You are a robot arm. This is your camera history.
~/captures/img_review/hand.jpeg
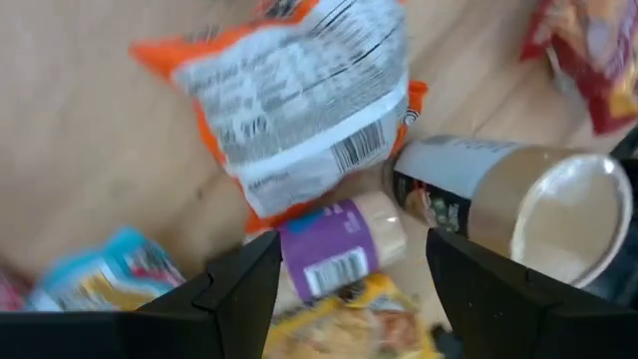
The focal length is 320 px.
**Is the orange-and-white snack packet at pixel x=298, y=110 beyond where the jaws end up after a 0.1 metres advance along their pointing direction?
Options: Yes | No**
No

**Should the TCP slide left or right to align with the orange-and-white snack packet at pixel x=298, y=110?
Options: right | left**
left

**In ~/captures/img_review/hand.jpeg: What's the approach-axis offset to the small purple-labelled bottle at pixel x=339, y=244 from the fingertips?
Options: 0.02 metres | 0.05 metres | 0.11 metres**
0.05 metres

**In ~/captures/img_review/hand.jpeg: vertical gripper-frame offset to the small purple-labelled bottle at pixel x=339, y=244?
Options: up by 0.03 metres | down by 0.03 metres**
down by 0.03 metres

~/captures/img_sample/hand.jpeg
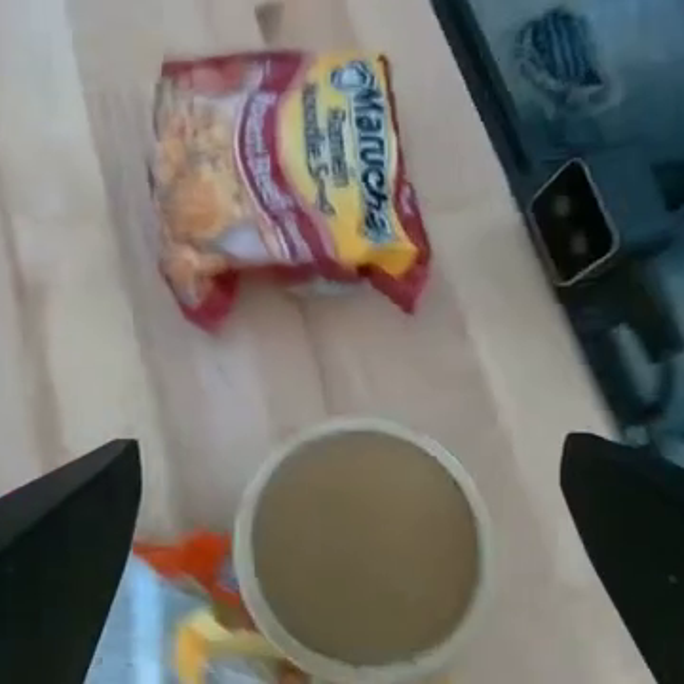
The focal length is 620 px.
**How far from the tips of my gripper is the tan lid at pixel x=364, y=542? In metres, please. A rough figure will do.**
0.03 metres

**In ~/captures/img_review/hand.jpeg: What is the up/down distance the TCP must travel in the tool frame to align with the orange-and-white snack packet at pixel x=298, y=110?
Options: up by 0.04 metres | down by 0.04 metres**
up by 0.04 metres

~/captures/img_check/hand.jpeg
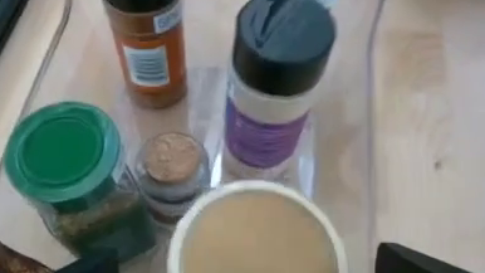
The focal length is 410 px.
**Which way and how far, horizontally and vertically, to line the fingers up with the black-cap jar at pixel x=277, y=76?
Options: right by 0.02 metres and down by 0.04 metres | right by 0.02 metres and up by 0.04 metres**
right by 0.02 metres and up by 0.04 metres

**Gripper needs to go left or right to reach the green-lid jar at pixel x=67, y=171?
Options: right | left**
left

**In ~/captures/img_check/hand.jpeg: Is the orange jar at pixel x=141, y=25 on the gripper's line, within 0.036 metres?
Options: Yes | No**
No

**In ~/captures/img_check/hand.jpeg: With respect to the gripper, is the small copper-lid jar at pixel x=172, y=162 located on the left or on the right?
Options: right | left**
left

